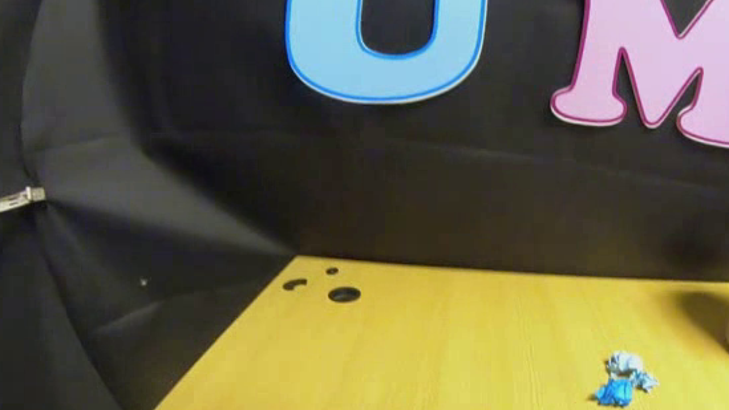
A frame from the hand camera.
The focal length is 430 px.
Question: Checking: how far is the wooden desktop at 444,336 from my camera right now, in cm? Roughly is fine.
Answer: Around 58 cm.

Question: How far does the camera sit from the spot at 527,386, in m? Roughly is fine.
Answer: Depth: 0.46 m.

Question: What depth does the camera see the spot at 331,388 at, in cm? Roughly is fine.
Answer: Estimated at 49 cm.

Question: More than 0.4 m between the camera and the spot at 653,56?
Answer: yes

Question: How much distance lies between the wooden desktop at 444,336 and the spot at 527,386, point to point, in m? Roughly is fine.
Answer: About 0.16 m apart.

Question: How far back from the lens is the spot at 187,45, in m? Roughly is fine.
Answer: Somewhere near 0.64 m.

